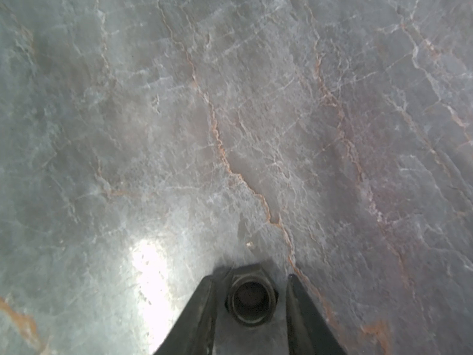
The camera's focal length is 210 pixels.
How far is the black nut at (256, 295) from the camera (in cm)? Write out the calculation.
Actual size ~ 2.1 cm
Opposite edges: (228, 290), (277, 300)
Apparent size = sqrt((277 - 228)**2 + (300 - 290)**2) = 50 px
Depth = focal length * actual size / apparent size = 210 * 2.1 / 50 = 8.8 cm
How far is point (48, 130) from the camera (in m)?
0.107
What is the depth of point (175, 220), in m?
0.103
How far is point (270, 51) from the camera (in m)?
0.114
